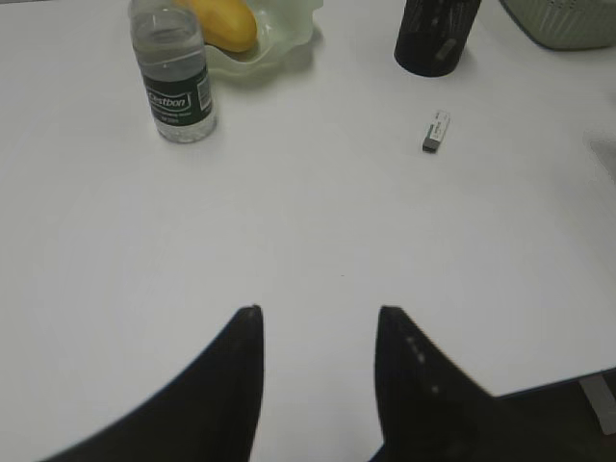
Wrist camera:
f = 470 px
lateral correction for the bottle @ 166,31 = left
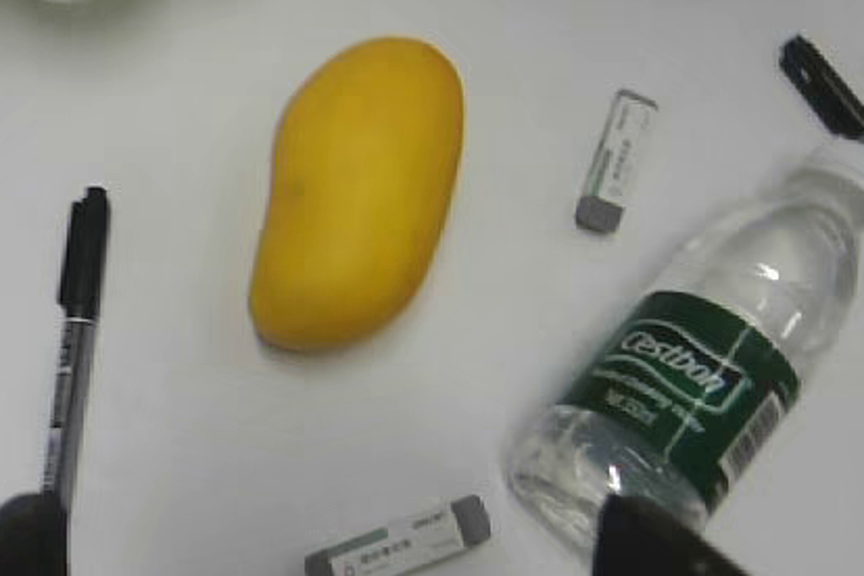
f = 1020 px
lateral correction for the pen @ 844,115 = right
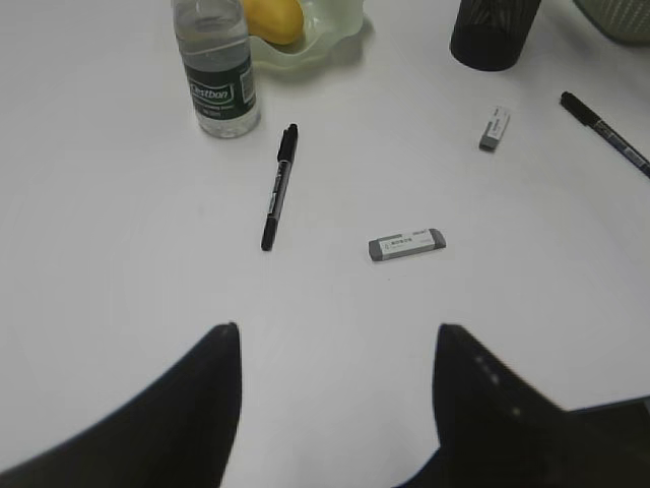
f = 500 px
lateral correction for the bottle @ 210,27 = left
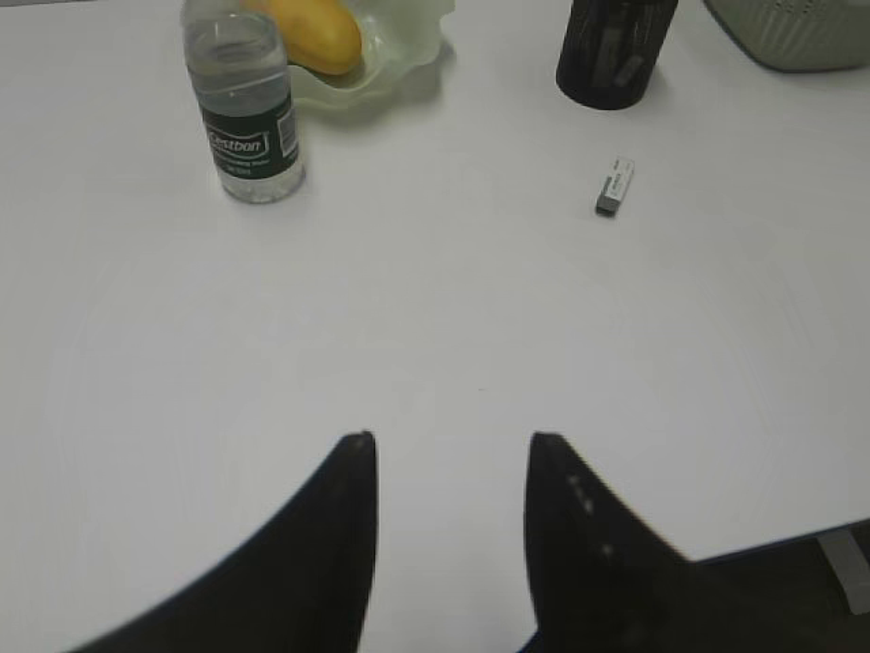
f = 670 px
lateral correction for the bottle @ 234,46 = left
